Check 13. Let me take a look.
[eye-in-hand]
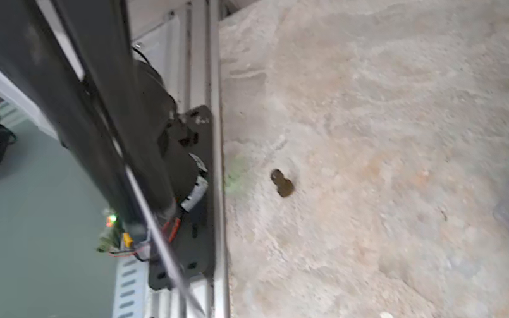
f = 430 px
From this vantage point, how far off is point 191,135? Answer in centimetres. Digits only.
48.0

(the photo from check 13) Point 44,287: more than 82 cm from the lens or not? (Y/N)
N.

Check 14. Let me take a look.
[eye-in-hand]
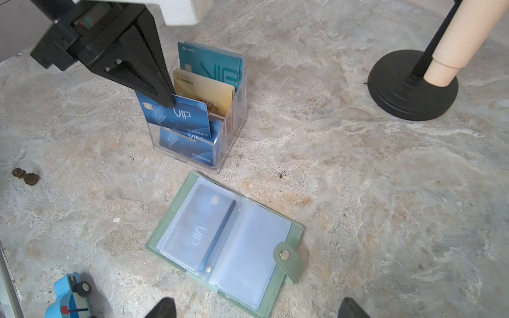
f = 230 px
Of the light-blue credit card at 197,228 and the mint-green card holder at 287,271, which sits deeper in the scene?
light-blue credit card

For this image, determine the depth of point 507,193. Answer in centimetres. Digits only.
27.3

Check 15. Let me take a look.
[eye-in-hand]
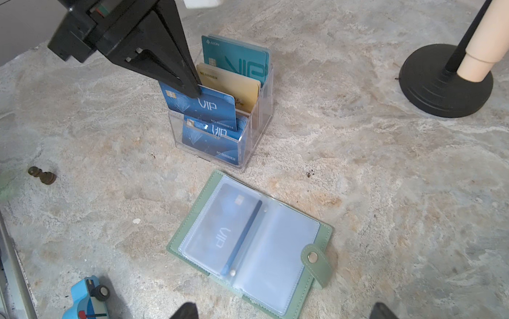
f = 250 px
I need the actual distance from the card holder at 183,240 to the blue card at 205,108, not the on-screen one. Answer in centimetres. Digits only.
14.0

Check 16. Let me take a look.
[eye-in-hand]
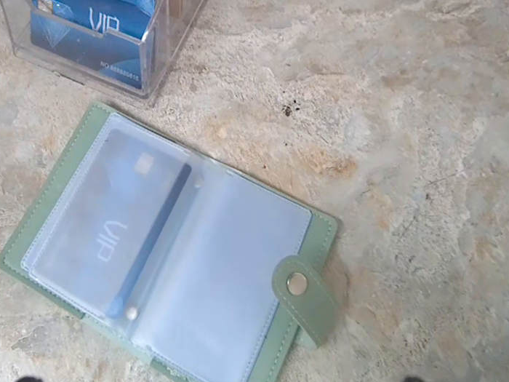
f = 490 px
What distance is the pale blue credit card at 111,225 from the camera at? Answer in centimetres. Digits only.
26.6

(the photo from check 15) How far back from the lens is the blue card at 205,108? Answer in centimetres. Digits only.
28.3

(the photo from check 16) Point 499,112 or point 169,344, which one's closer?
point 169,344

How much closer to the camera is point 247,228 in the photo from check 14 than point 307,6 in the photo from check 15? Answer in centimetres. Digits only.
18.3

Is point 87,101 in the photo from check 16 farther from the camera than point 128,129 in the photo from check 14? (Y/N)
N.

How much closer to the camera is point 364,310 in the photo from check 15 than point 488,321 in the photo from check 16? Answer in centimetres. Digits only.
3.7

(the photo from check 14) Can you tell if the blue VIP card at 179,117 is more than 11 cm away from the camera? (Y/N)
Y.

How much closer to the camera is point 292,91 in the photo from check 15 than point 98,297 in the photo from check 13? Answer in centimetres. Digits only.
6.8

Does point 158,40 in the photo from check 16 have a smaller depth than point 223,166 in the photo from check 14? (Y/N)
Y.

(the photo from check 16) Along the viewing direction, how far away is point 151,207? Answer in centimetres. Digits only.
26.8

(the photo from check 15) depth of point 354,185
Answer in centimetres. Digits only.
28.4

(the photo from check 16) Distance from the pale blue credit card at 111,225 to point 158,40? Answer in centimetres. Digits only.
10.0

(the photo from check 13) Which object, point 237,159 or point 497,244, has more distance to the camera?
point 237,159

